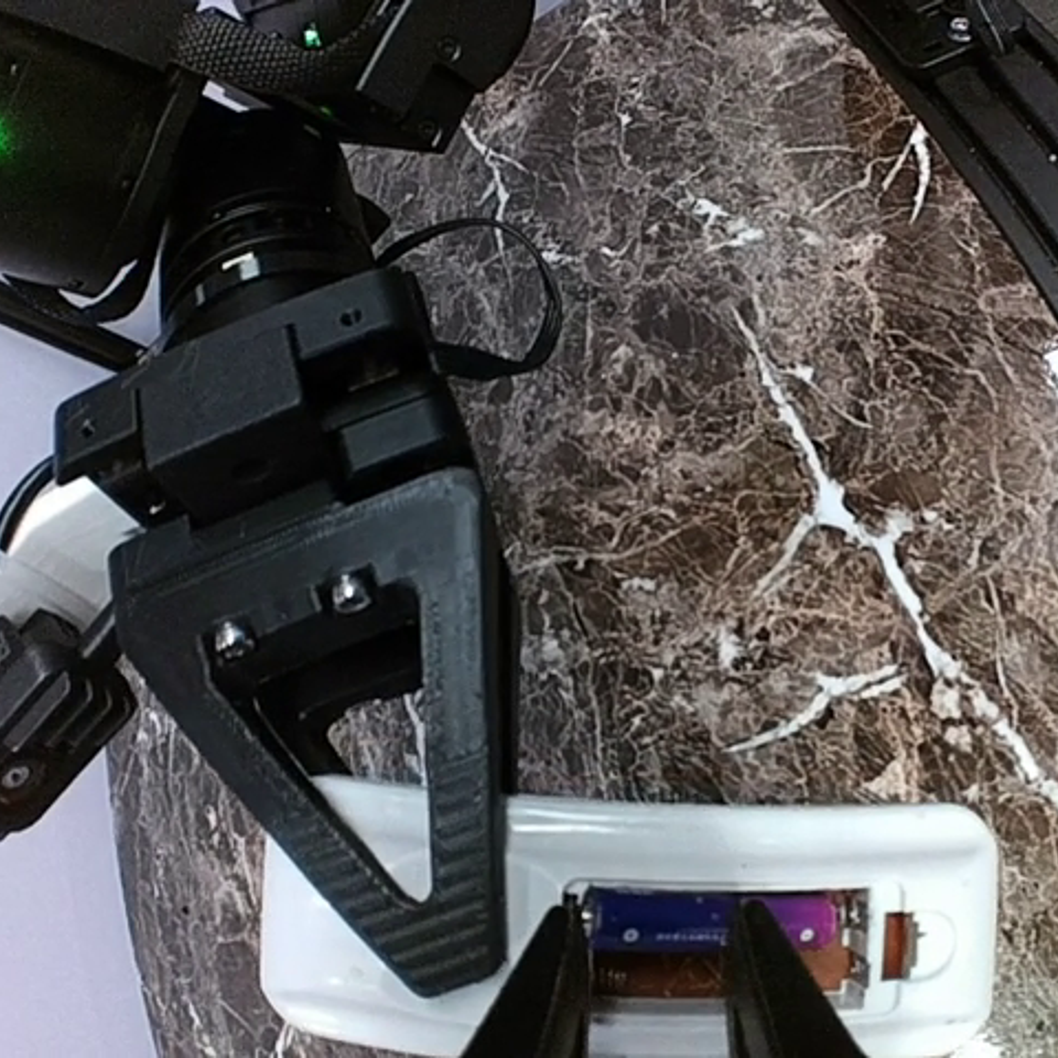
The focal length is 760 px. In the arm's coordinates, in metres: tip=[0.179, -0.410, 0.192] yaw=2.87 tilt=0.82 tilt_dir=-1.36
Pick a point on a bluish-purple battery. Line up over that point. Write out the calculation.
Bluish-purple battery: at (631, 920)
Going straight down, the gripper lands at: (691, 916)
Offset right in the image ≈ -0.008 m
Offset up in the image ≈ 0.000 m
Image right, in the arm's axes = (cos(yaw), sin(yaw)) = (cos(2.87), sin(2.87)) = (-0.963, 0.268)
Image up, in the arm's axes = (-sin(yaw), cos(yaw)) = (-0.268, -0.963)
Move = offset right * image right + offset up * image up = -0.008 * (-0.963, 0.268) + 0.000 * (-0.268, -0.963) = (0.008, -0.002) m
Goal = tip + move = (0.179, -0.410) + (0.008, -0.002) = (0.187, -0.412) m
Length of the move = sqrt(0.008^2 + (-0.002)^2) = 0.008 m
Already lined up (within 0.02 m)? 0.008 < 0.02, so yes
